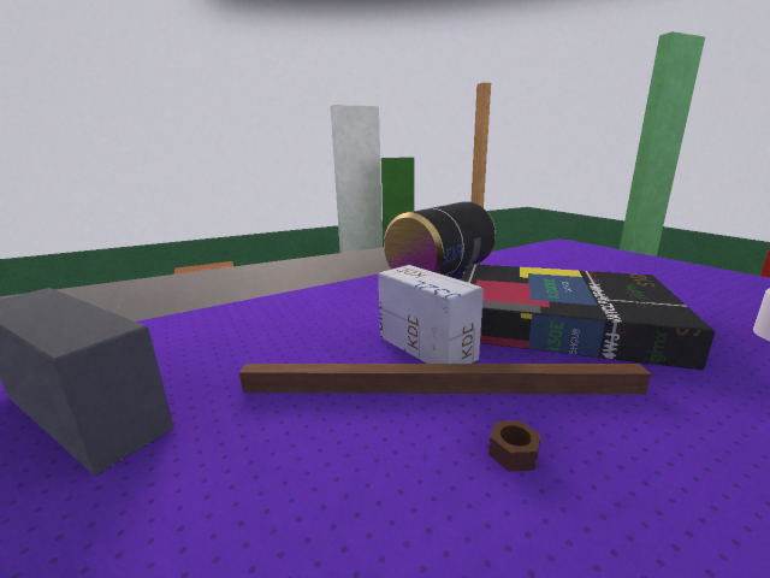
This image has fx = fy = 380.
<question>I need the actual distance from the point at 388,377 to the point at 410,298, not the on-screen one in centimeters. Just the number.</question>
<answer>5.4</answer>
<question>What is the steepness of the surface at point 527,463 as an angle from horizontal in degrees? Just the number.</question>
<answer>90</answer>
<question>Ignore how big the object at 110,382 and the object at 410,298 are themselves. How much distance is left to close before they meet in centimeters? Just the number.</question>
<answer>13.8</answer>
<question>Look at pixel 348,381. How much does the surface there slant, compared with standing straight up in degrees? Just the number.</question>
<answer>0</answer>
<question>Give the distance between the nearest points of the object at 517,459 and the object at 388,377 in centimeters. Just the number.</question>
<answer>3.5</answer>
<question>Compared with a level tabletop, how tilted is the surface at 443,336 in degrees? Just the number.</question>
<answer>90</answer>
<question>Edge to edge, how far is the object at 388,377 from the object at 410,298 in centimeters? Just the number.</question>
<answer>0.7</answer>
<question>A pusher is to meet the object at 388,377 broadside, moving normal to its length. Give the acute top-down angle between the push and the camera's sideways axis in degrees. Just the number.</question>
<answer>87</answer>
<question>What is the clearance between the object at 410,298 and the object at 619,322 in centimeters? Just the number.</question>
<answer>0.6</answer>
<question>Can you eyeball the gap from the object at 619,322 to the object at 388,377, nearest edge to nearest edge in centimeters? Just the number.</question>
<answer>2.6</answer>
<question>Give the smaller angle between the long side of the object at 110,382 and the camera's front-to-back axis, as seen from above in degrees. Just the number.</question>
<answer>57</answer>
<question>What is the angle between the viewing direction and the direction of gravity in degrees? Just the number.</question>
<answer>70</answer>
